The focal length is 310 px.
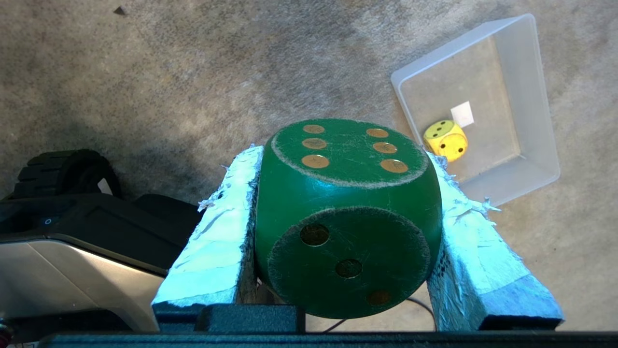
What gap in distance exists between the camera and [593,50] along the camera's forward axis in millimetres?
466

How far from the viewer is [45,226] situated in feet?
0.993

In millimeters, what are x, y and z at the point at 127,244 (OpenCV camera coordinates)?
(-186, 71, 316)

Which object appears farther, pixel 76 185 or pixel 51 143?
pixel 51 143

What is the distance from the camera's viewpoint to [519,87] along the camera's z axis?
0.450 meters

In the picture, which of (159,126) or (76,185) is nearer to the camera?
(76,185)

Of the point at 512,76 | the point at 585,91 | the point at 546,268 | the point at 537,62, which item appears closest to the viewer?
the point at 537,62

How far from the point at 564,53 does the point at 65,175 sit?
724 millimetres

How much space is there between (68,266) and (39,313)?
82mm

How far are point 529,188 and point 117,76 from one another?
63.7 centimetres

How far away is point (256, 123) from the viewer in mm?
484

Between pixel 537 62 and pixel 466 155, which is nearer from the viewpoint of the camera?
pixel 537 62

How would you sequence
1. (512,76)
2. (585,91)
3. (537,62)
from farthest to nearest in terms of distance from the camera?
(585,91)
(512,76)
(537,62)

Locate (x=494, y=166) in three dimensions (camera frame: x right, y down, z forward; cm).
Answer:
(32.3, -1.3, 54.9)

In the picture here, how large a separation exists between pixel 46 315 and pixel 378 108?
1.586ft

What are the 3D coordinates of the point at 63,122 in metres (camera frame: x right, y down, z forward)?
(-0.371, -0.077, 0.465)

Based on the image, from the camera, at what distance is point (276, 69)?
0.450 meters

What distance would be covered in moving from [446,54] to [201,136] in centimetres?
36.5

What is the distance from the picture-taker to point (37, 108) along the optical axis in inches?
17.86

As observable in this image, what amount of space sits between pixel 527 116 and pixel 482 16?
163 millimetres

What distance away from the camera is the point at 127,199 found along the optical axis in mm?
531

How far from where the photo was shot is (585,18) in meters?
0.444

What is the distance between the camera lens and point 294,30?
0.427 meters
